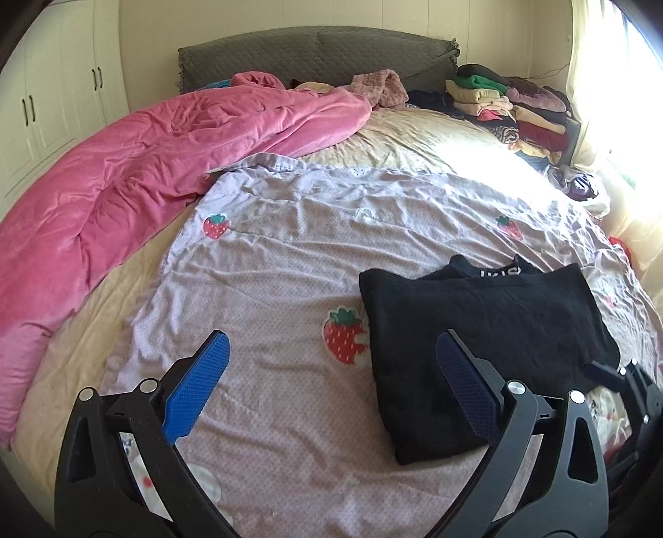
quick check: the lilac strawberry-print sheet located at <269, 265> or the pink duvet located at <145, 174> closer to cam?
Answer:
The lilac strawberry-print sheet.
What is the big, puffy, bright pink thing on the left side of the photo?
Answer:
A duvet
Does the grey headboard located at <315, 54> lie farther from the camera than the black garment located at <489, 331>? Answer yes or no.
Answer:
Yes.
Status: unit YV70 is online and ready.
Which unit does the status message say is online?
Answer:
The unit that is online is YV70.
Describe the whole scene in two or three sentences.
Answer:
A bed in a bright bedroom is covered by a pale strawberry-print sheet, with a pink duvet pushed to the left and a black top lying on the right. A stack of folded clothes sits near the grey headboard, beside a sunlit curtain. Two black grippers with blue pads reach in from the bottom of the view.
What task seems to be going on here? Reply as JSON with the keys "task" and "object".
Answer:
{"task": "folding clothes", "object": "black top"}
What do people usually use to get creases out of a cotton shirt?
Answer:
An iron
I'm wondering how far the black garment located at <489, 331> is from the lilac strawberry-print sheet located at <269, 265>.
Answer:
~30.3cm.
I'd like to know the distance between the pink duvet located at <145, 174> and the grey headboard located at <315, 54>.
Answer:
~160.3cm.
